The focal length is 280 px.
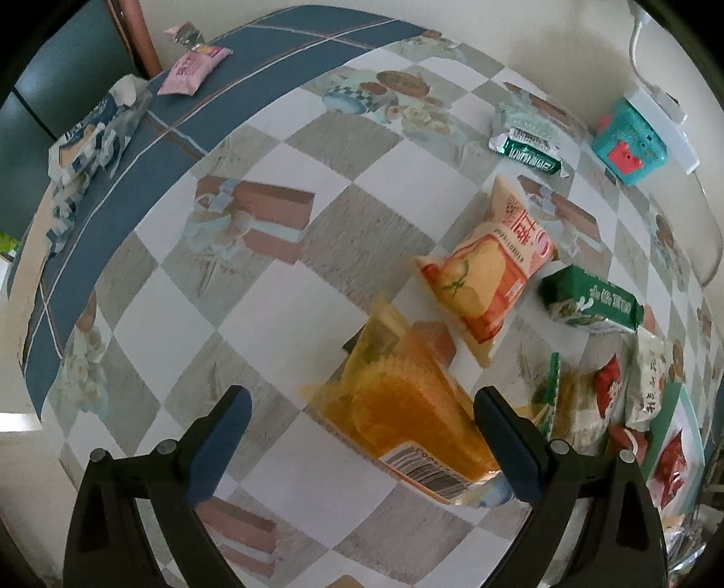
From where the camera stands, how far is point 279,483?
0.128 meters

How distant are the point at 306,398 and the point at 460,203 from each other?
15.4 cm

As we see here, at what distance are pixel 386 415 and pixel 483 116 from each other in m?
0.259

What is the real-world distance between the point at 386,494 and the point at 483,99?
33.9 cm

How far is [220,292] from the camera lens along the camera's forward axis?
14.8cm

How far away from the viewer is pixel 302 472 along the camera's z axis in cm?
13.0

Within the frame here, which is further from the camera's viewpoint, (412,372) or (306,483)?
(306,483)

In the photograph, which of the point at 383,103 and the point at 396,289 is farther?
the point at 383,103

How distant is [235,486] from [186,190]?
20.1 cm

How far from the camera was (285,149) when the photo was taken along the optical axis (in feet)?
0.559

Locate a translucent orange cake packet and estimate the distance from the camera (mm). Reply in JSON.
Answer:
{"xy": [407, 407], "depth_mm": 98}

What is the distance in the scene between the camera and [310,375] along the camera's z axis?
14.1cm

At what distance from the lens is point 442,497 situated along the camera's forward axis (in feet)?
0.339

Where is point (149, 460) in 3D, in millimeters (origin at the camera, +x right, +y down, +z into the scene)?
(-61, 43, 54)

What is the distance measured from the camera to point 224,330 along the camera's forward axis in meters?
0.143

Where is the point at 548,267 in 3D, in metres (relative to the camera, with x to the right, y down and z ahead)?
(0.132, -0.030, 0.162)

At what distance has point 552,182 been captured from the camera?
18.0 centimetres
